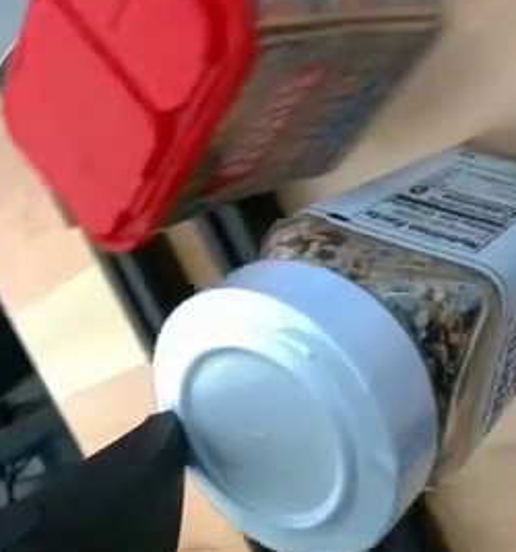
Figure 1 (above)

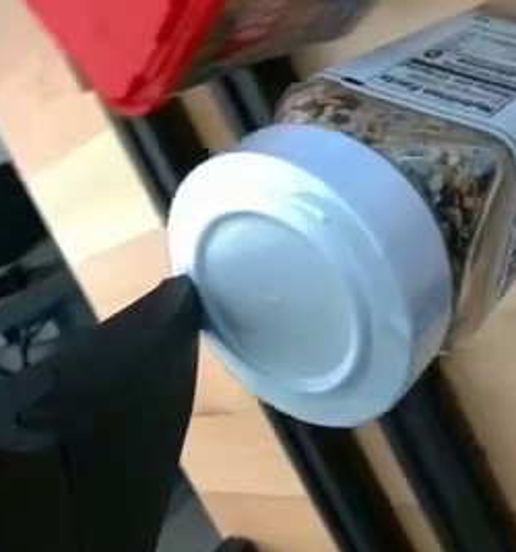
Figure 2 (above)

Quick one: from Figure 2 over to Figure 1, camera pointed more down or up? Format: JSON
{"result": "up"}
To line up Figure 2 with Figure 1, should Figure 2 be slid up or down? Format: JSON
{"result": "down"}
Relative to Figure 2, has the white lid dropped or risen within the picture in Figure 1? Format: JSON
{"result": "dropped"}
